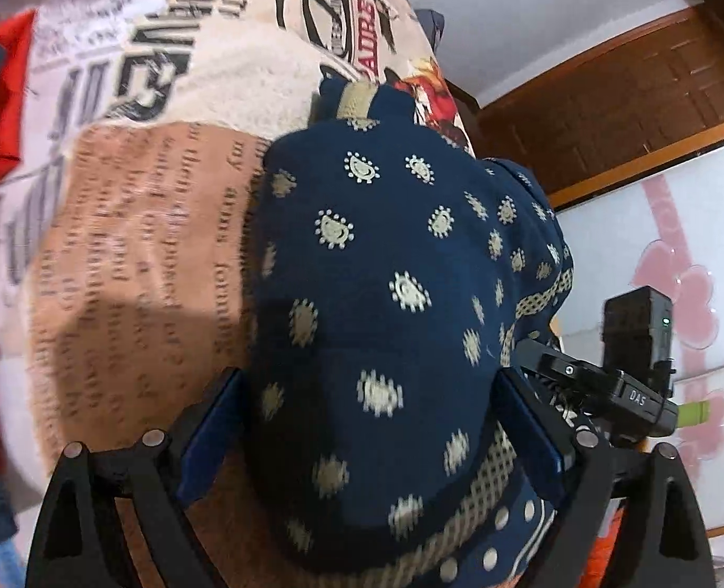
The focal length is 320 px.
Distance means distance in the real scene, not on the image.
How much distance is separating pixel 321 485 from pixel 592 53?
87.08 inches

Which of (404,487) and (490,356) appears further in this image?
(490,356)

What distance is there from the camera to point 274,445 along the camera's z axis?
0.088 metres

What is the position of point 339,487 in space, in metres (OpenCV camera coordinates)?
(-0.006, 0.052, 0.076)

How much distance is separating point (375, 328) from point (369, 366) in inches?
0.41

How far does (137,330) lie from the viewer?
92 millimetres

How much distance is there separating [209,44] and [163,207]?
111 millimetres

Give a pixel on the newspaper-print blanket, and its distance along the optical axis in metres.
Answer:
(148,219), 0.101 metres

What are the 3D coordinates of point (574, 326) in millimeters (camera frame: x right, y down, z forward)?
(751, 122, 962)

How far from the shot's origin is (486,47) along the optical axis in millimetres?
1289

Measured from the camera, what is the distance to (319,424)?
81mm

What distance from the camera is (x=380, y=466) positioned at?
0.254 ft

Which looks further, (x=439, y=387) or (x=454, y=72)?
(x=454, y=72)

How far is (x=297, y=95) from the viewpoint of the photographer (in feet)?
0.495

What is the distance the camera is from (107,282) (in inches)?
3.47

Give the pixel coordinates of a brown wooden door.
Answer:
[632, 93]

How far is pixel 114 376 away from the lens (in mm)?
84

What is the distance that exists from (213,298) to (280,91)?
11.5 cm

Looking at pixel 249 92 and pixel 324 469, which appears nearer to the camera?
pixel 324 469
